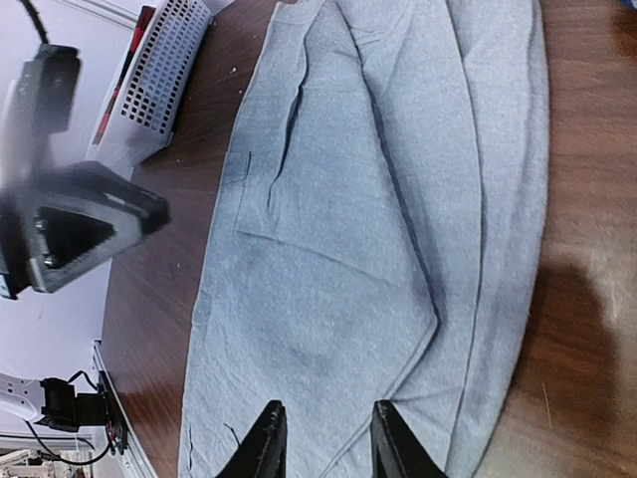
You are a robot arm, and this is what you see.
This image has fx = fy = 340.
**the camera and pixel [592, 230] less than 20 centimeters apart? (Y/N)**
Y

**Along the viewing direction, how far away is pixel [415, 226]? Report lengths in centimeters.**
15.6 centimeters

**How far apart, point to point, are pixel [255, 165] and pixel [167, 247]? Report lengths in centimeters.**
19.9 centimeters

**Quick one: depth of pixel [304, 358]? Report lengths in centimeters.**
18.3 centimeters

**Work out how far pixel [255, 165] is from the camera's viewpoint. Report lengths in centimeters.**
25.4 centimeters

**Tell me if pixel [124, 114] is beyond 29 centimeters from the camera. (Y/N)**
Y

